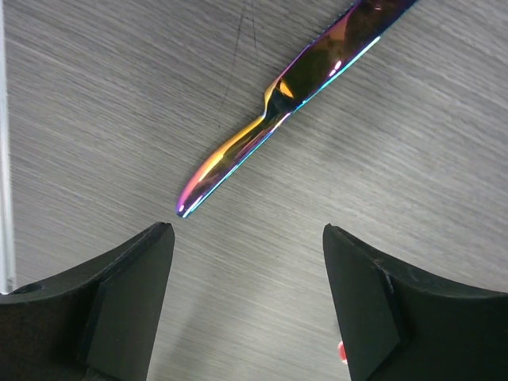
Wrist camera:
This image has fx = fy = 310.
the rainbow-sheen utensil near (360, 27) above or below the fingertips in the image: above
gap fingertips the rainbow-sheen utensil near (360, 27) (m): 0.106
